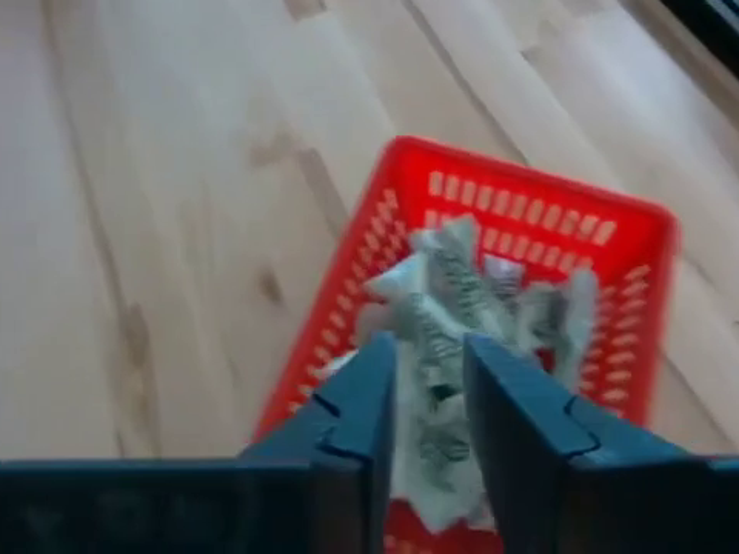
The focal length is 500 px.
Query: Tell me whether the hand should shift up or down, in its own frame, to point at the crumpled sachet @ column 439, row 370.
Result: Down.
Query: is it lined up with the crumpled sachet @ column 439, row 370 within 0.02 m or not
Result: No.
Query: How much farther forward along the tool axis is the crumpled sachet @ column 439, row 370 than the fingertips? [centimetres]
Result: 6.2 cm.
